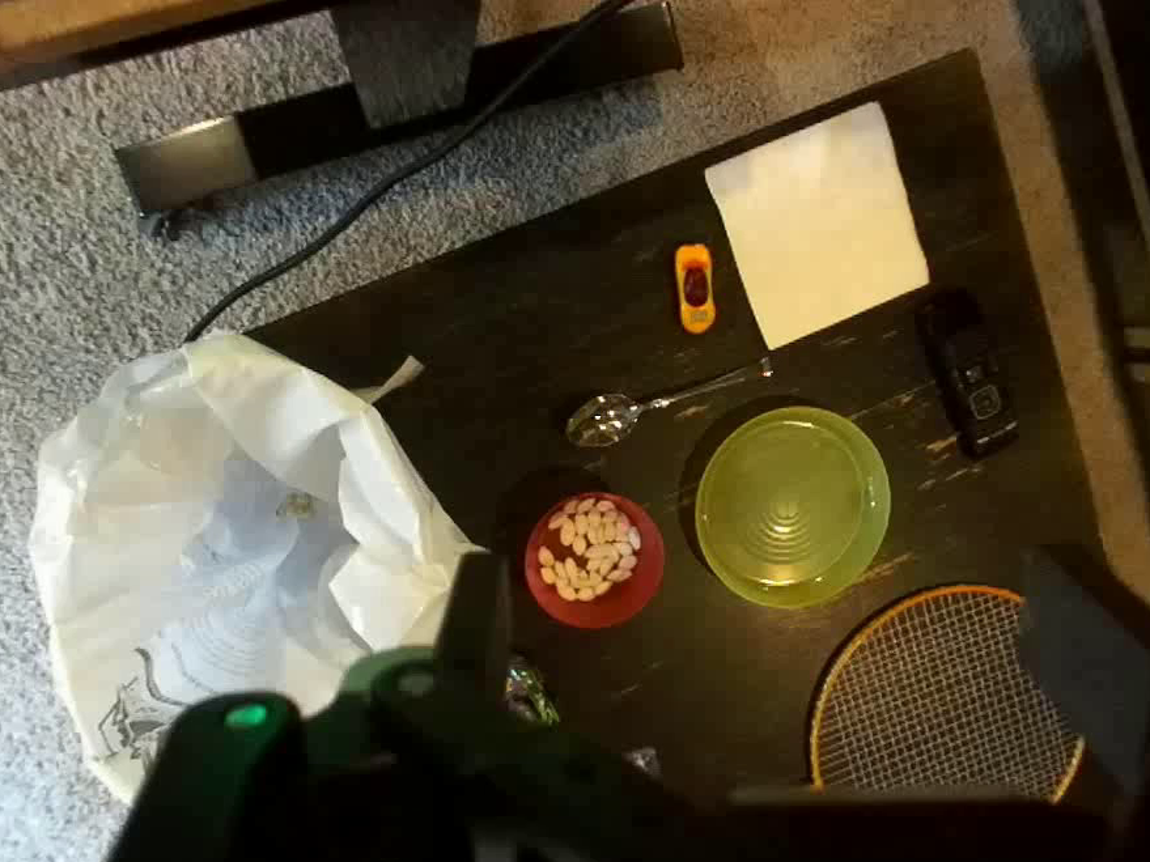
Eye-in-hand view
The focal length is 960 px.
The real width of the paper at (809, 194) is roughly 0.164 metres.
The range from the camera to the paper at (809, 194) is 0.833 metres.
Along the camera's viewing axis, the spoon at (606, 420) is 0.835 metres out.
